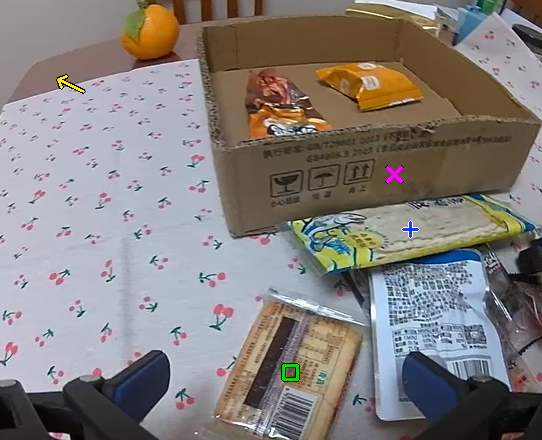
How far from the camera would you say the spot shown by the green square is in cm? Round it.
18
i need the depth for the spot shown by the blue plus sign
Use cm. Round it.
24
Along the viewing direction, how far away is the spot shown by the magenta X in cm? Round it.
26
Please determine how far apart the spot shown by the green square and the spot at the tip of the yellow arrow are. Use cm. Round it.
53
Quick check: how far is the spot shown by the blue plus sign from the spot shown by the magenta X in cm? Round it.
4
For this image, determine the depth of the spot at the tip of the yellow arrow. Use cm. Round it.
49
